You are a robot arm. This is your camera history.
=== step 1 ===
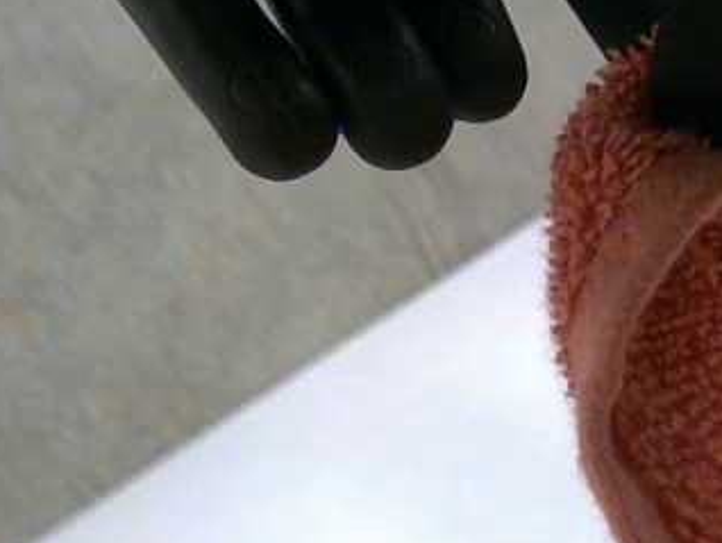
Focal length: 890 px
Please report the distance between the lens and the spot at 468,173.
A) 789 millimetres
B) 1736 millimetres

A

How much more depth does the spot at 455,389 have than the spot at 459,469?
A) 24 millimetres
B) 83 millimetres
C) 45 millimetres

B

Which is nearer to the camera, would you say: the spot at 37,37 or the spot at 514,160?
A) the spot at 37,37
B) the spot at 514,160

A

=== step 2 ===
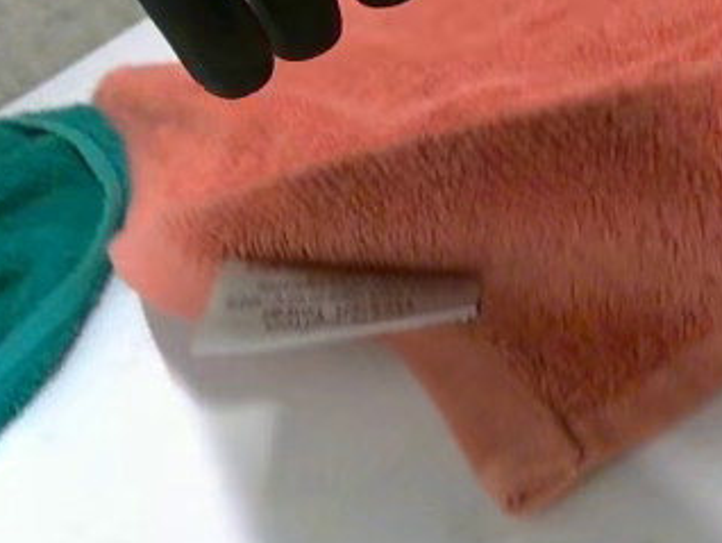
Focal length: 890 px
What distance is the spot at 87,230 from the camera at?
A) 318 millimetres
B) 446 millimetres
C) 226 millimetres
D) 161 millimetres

A

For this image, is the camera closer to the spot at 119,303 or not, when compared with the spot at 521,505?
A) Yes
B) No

B

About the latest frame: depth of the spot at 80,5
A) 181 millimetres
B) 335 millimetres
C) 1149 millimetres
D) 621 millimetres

D

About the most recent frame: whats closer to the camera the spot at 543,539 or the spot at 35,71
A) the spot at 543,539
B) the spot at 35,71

A

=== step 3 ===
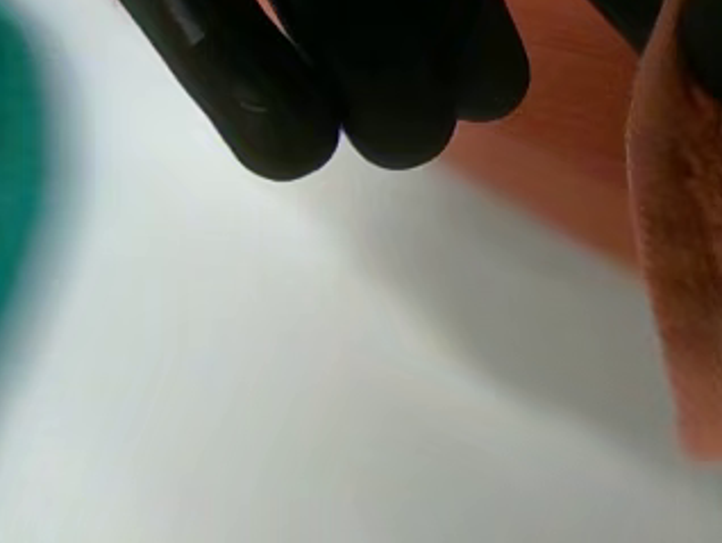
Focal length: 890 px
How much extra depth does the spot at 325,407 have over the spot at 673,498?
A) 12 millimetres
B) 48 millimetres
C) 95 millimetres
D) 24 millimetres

B

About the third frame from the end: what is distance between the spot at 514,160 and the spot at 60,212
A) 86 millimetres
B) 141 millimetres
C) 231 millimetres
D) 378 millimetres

D

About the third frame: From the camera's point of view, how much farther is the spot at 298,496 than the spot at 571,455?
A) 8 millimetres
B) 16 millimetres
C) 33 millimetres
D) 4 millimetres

C

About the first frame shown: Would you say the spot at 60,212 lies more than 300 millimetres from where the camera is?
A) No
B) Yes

B

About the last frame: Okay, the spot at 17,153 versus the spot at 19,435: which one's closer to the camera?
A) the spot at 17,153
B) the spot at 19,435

B

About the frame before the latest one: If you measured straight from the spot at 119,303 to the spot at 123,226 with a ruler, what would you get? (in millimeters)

26 millimetres

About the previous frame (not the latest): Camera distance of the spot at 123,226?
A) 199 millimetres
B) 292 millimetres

B

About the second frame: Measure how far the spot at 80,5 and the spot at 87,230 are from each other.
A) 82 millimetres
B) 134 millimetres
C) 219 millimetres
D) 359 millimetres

D

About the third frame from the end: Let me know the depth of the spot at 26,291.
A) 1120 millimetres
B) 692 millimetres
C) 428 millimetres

B

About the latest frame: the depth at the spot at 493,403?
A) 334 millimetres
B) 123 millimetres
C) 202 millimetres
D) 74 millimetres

C

